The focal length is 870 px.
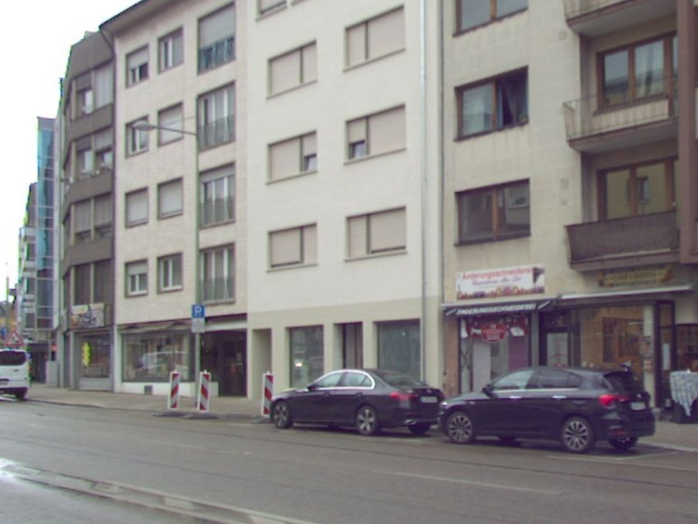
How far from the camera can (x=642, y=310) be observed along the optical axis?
64.2 feet

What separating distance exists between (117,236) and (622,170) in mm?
24397

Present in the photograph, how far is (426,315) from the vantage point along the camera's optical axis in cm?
2449

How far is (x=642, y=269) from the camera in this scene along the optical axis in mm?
19584

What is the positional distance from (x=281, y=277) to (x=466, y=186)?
8312 mm

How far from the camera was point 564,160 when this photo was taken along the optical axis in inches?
846

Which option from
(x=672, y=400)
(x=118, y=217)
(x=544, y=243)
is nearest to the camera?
(x=672, y=400)

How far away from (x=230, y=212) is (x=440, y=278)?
10.9 m

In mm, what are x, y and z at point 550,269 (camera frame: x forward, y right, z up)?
(21558, 5116, -161)

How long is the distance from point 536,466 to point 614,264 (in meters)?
7.92

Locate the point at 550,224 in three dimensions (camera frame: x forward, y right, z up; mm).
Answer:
(21704, 5118, 947)

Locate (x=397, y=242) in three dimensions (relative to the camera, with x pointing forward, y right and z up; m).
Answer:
(25.83, 1.48, 0.55)

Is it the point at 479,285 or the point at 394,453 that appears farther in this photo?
the point at 479,285

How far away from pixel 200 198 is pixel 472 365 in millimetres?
14818

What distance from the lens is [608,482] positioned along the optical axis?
1066 cm

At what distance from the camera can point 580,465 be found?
1303 centimetres

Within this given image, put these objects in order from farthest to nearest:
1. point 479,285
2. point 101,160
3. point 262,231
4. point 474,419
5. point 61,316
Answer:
point 61,316
point 101,160
point 262,231
point 479,285
point 474,419

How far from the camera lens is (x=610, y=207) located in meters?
24.3

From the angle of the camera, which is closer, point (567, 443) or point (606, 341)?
point (567, 443)

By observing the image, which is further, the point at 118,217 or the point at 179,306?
the point at 118,217

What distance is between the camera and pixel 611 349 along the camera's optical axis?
22258 mm

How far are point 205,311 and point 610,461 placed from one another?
1758 cm

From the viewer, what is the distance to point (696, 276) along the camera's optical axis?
18.6m
